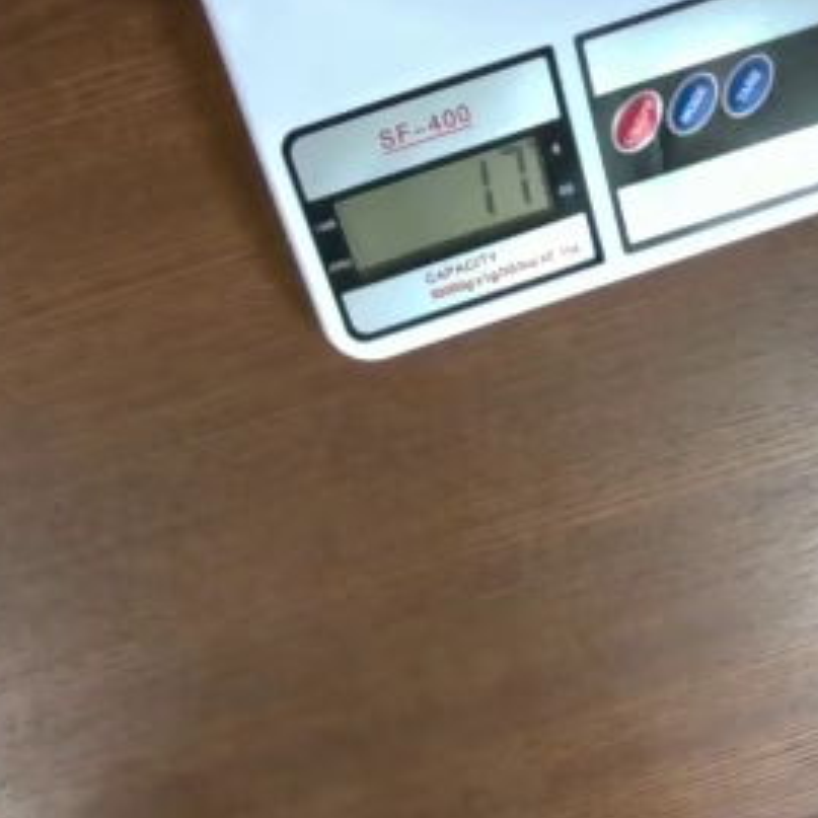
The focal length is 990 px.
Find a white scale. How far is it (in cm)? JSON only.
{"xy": [548, 38], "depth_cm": 23.2}
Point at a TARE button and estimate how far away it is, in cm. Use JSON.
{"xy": [691, 110], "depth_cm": 24.3}
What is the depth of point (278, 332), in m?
0.27
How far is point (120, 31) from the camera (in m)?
0.24
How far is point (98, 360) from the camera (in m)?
0.27
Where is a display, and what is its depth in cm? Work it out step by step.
Position in the image: (475, 196)
Opposite edges: (349, 240), (543, 169)
Size in the image = √((543 - 349)² + (240 - 169)²) = 207 px
Physical size ≈ 5.1 cm
Depth = focal length · physical size / size in the image = 990 · 5.1 / 207 = 24.4 cm
